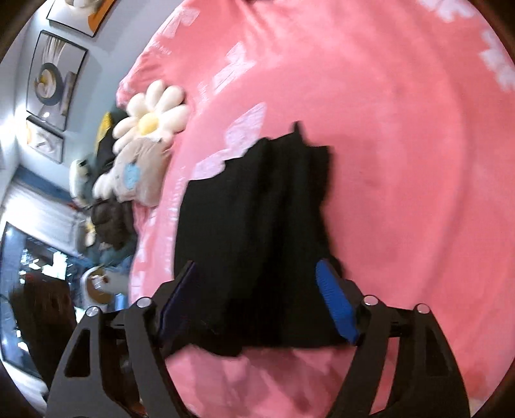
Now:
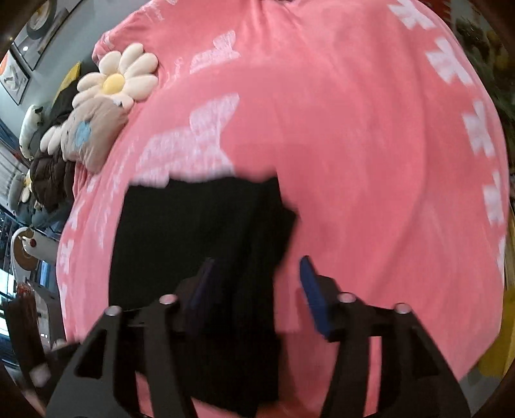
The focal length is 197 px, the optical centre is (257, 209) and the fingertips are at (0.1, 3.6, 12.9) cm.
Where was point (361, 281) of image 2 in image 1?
[415, 268]
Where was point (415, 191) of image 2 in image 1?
[459, 152]
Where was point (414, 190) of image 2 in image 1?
[457, 152]
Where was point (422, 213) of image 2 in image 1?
[471, 175]
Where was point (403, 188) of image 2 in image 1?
[445, 152]
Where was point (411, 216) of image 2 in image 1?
[460, 182]
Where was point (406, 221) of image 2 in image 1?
[455, 189]
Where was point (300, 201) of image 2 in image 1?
[341, 192]
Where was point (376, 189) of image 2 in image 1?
[417, 161]
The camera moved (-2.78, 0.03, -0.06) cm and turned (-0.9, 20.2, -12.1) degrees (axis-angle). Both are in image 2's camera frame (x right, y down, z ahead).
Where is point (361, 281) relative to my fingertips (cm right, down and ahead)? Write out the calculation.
In image 1: (415, 268)
Lens distortion: too large to triangulate
Estimated depth ≈ 16.3 cm
Right of the camera ≈ 10.2 cm
Down from the camera ≈ 7.0 cm
Offset = (right, down, depth) - fingertips = (10.2, 7.0, 16.3) - (0.1, 3.6, 12.9) = (10.1, 3.4, 3.4) cm
Between the fingers? no
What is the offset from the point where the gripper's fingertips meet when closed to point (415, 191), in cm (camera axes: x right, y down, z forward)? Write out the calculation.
In image 1: (459, 152)
Lens distortion: too large to triangulate
Estimated depth ≈ 19.3 cm
Right of the camera ≈ 20.5 cm
Down from the camera ≈ -2.4 cm
Offset = (right, down, depth) - fingertips = (20.5, -2.4, 19.3) - (0.1, 3.6, 12.9) = (20.4, -6.0, 6.4) cm
Between the fingers? no
